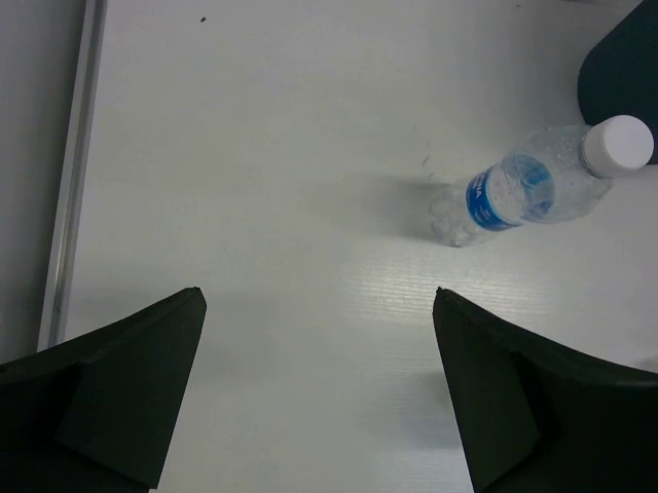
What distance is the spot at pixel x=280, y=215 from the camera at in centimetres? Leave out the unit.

41.2

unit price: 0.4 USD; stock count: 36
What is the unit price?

0.4 USD

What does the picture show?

A clear plastic bottle with a blue label stands on a pale surface, with two dark gripper fingers in the foreground.

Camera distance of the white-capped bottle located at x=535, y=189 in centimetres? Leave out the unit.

26.4

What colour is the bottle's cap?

white

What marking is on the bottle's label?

white lettering

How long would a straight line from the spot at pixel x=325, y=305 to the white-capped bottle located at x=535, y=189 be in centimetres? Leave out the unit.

22.2

